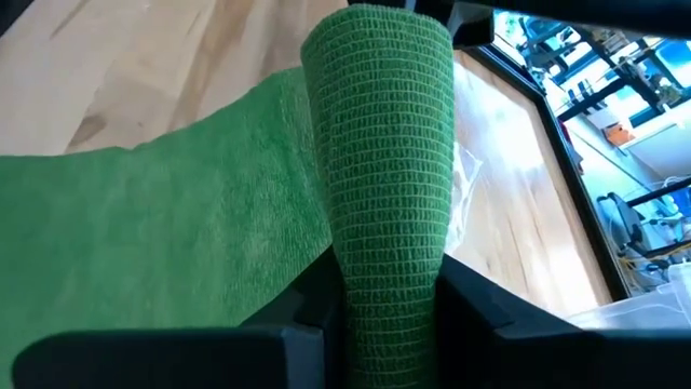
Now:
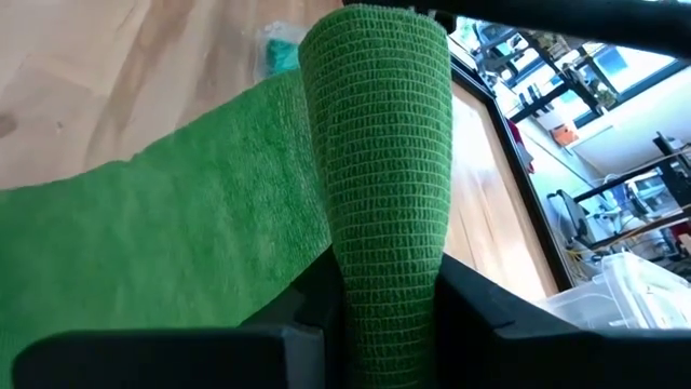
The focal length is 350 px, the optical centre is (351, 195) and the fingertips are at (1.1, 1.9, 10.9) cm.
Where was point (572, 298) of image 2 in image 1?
[629, 309]
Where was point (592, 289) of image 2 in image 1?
[653, 299]
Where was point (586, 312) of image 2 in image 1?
[645, 324]
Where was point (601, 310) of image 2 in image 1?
[664, 322]
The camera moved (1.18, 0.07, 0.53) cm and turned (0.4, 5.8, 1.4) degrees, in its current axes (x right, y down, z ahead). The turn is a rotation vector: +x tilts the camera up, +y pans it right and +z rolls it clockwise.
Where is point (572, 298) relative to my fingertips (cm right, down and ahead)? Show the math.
Match in image 1: (629, 309)
Lens distortion: small
Without the rotation = (629, 309) rotated by (-0.4, -5.8, -1.4) degrees = (578, 298)
Disparity in x = 578 - 572 = 6 px, too small to triangulate
Depth ≈ 29.3 cm
Right of the camera ≈ 18.7 cm
Down from the camera ≈ 8.7 cm
Offset = (right, down, depth) - fingertips = (18.7, 8.7, 29.3) - (1.1, 1.9, 10.9) = (17.6, 6.8, 18.4) cm
Between the fingers? no
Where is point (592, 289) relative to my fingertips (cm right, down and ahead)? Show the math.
Match in image 1: (653, 299)
Lens distortion: small
Without the rotation = (653, 299) rotated by (-0.4, -5.8, -1.4) degrees = (599, 287)
Disparity in x = 599 - 592 = 7 px, too small to triangulate
Depth ≈ 27.9 cm
Right of the camera ≈ 19.4 cm
Down from the camera ≈ 7.5 cm
Offset = (right, down, depth) - fingertips = (19.4, 7.5, 27.9) - (1.1, 1.9, 10.9) = (18.3, 5.6, 17.0) cm
Between the fingers? no
